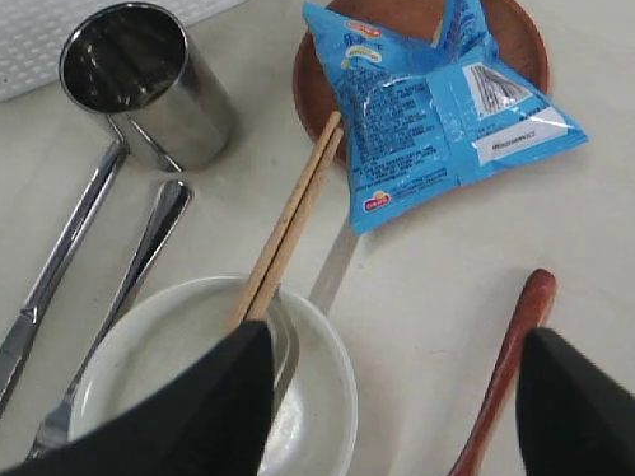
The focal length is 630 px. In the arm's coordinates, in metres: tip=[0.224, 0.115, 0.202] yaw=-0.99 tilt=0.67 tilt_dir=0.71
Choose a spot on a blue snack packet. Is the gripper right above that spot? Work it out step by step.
Blue snack packet: at (420, 110)
Spot straight below the gripper: (416, 402)
Gap right in the image ≈ 0.004 m
Gap up in the image ≈ 0.139 m
Image right, in the arm's axes = (cos(yaw), sin(yaw)) = (cos(-0.99), sin(-0.99)) = (0.549, -0.836)
Image up, in the arm's axes = (-sin(yaw), cos(yaw)) = (0.836, 0.549)
Move = gap right × image right + gap up × image up = 0.004 × (0.549, -0.836) + 0.139 × (0.836, 0.549) = (0.118, 0.073) m
New position = tip + move = (0.224, 0.115) + (0.118, 0.073) = (0.342, 0.188) m
Length of the move = √(0.118² + 0.073²) = 0.139 m
Lined up (within 0.02 m)? 0.139 ≥ 0.02, so no
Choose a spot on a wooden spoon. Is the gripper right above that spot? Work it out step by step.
Wooden spoon: at (496, 377)
Spot straight below the gripper: (416, 402)
Gap right in the image ≈ 0.041 m
Gap up in the image ≈ 0.013 m
Image right, in the arm's axes = (cos(yaw), sin(yaw)) = (cos(-0.99), sin(-0.99)) = (0.549, -0.836)
Image up, in the arm's axes = (-sin(yaw), cos(yaw)) = (0.836, 0.549)
Move = gap right × image right + gap up × image up = 0.041 × (0.549, -0.836) + 0.013 × (0.836, 0.549) = (0.033, -0.027) m
New position = tip + move = (0.224, 0.115) + (0.033, -0.027) = (0.257, 0.088) m
Length of the move = √(0.033² + (-0.027)²) = 0.043 m
Lined up (within 0.02 m)? 0.043 ≥ 0.02, so no
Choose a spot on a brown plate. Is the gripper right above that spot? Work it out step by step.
Brown plate: at (509, 35)
Spot straight below the gripper: (416, 402)
Gap right in the image ≈ 0.057 m
Gap up in the image ≈ 0.213 m
Image right, in the arm's axes = (cos(yaw), sin(yaw)) = (cos(-0.99), sin(-0.99)) = (0.549, -0.836)
Image up, in the arm's axes = (-sin(yaw), cos(yaw)) = (0.836, 0.549)
Move = gap right × image right + gap up × image up = 0.057 × (0.549, -0.836) + 0.213 × (0.836, 0.549) = (0.209, 0.069) m
New position = tip + move = (0.224, 0.115) + (0.209, 0.069) = (0.433, 0.184) m
Length of the move = √(0.209² + 0.069²) = 0.220 m
Lined up (within 0.02 m)? 0.220 ≥ 0.02, so no
